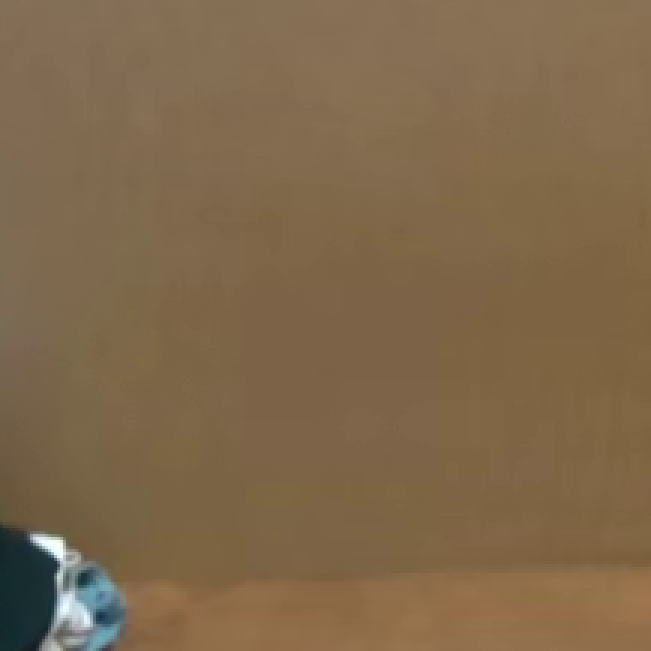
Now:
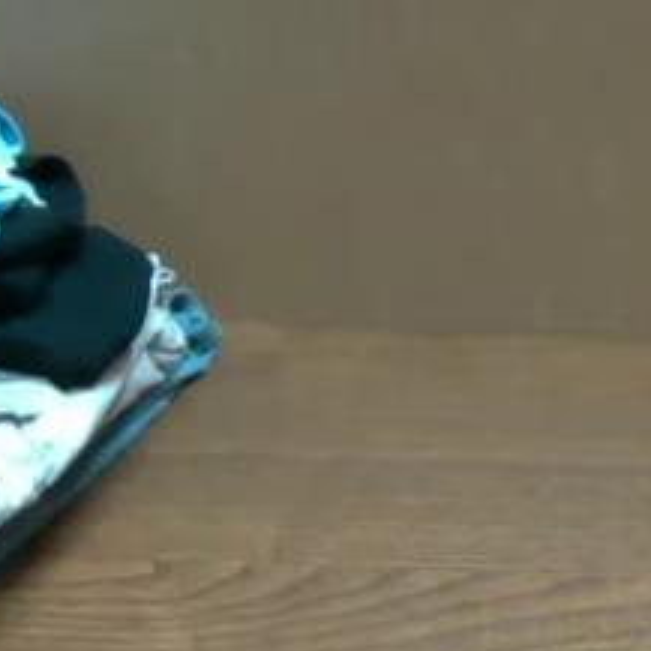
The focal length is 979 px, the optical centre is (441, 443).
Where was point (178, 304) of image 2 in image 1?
[84, 579]
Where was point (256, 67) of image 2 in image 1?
[149, 359]
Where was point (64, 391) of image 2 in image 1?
out of view
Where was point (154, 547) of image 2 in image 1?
out of view
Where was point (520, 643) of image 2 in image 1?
out of view
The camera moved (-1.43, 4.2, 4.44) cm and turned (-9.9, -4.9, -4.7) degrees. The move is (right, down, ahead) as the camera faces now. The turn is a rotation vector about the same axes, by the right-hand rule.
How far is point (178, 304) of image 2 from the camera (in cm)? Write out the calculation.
Match in image 1: (84, 579)
Lens distortion: small
Corrected for the turn = (84, 579) rotated by (9.9, 4.9, 4.7) degrees = (176, 382)
Parallax in y = 382 - 304 = 78 px
Pixels from centre = 382 - 443 = -61 px
Depth = (focal length * move down - pixels from centre * move ahead) / parallax = (979 * 4.2 - (-61) * 4.44) / 78 = (4111.8 - (-270.84)) / 78 = 4382.64 / 78 = 56.2 cm
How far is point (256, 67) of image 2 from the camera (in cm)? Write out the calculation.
Match in image 1: (149, 359)
Lens distortion: small
Corrected for the turn = (149, 359) rotated by (9.9, 4.9, 4.7) degrees = (245, 167)
Parallax in y = 167 - 67 = 100 px
Pixels from centre = 167 - 443 = -276 px
Depth = (focal length * move down - pixels from centre * move ahead) / parallax = (979 * 4.2 - (-276) * 4.44) / 100 = (4111.8 - (-1225.44)) / 100 = 5337.24 / 100 = 53.4 cm
